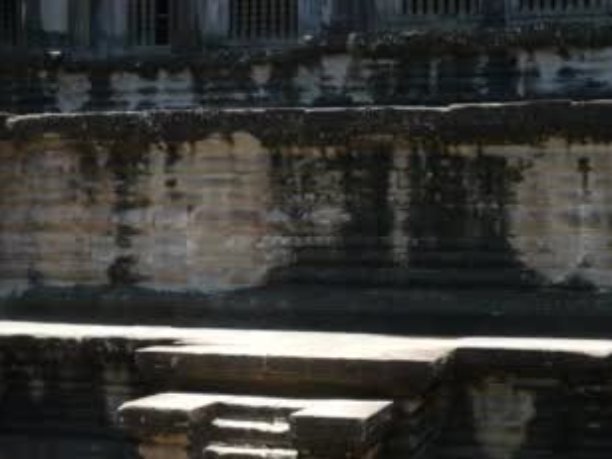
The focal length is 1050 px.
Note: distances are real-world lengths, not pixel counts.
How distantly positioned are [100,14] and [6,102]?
7.17ft

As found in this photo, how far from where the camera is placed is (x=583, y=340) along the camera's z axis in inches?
369

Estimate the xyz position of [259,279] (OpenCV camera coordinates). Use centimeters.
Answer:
(-48, 51, 1068)

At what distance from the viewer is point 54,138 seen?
11.2m

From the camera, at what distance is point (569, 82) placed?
11972 millimetres

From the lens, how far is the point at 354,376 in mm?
7800

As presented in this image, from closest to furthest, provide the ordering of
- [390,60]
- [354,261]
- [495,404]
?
[495,404] < [354,261] < [390,60]

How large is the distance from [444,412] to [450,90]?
477 centimetres

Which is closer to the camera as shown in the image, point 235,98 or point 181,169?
point 181,169

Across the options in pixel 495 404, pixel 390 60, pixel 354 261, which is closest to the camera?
pixel 495 404

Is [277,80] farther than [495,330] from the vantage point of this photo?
Yes

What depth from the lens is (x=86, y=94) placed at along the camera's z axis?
14078mm

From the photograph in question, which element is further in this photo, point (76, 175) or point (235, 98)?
point (235, 98)

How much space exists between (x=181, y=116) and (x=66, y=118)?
1.31 m

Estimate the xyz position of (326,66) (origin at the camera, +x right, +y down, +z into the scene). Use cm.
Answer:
(25, -199, 1297)

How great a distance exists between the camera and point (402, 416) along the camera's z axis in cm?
768

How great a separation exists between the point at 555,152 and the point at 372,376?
3.27 meters

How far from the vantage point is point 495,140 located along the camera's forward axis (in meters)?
9.88

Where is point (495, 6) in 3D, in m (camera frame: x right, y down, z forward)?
(2.35, -2.76, 13.18)

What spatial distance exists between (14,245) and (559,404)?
6.16m

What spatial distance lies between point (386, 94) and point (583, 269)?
3.78 metres

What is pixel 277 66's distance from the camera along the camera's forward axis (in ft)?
43.0

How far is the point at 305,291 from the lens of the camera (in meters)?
10.4
